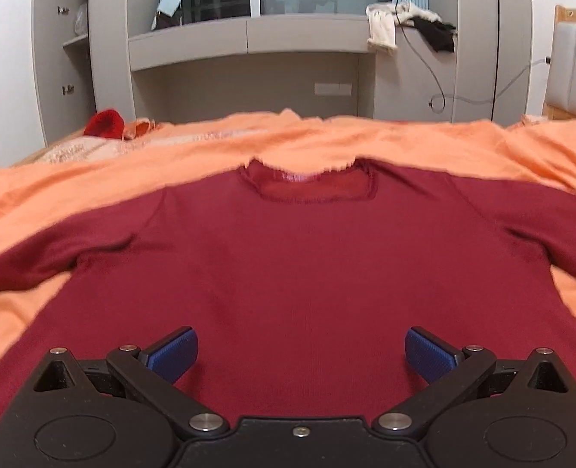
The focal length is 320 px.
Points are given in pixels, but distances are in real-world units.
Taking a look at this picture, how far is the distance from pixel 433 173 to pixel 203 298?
29.5 centimetres

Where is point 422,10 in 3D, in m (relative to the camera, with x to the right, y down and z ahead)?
(0.712, -1.244, 1.334)

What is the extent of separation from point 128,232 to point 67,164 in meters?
0.327

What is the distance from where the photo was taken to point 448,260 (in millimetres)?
212

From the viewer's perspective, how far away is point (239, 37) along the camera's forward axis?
1.384 metres

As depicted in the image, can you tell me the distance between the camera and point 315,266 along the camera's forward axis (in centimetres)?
22.1

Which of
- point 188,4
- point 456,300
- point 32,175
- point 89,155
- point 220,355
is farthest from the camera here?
point 188,4

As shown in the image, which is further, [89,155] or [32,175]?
[89,155]

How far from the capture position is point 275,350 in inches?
6.26

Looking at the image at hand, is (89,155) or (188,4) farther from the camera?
(188,4)

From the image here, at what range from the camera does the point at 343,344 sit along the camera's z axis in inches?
6.33

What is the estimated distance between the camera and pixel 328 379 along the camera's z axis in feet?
0.467

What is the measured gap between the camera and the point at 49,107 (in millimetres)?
1361

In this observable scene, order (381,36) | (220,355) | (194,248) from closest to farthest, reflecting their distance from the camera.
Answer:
1. (220,355)
2. (194,248)
3. (381,36)

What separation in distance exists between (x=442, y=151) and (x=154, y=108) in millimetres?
1827

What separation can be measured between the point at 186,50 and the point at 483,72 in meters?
1.582

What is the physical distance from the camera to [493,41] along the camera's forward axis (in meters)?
1.256

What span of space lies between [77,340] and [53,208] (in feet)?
0.920

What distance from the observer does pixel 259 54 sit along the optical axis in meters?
1.851

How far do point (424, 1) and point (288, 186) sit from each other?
203.9 cm

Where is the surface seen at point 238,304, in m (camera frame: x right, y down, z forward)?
(-0.030, 0.042, 0.190)

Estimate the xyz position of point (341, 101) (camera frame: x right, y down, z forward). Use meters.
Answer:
(0.345, -0.887, 1.994)
